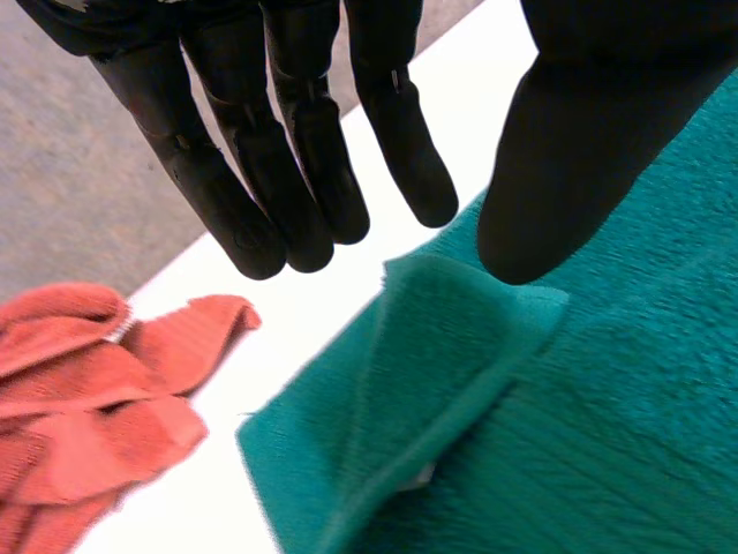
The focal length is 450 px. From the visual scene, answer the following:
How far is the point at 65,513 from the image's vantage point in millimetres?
251

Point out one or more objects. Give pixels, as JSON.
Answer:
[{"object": "towel", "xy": [600, 404]}]

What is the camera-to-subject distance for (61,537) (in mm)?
247
